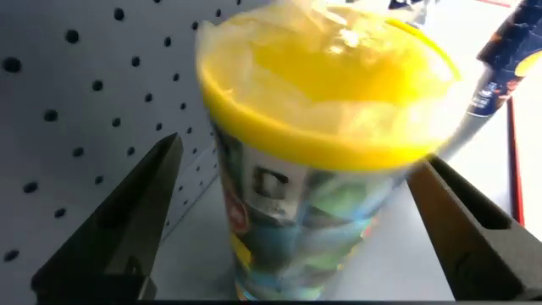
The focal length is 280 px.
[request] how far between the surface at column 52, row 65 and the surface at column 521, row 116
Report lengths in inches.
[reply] It's about 21 in.
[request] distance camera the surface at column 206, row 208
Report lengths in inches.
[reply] Roughly 11 in from the viewpoint.
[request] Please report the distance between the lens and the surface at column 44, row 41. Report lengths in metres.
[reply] I'd estimate 0.13 m.
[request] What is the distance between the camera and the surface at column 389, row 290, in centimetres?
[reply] About 23 cm.
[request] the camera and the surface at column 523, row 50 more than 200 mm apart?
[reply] Yes.
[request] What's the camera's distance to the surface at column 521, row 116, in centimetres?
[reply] I'd say 39 cm.
